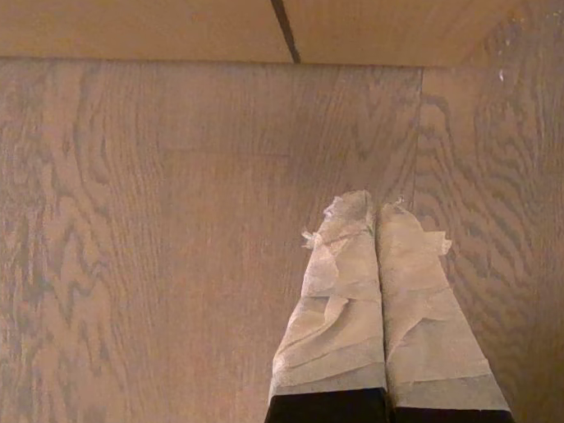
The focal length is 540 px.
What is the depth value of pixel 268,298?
56.1 centimeters.
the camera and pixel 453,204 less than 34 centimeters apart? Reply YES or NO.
NO.
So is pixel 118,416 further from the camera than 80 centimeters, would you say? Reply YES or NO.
NO.
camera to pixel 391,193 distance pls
54.0 centimeters.
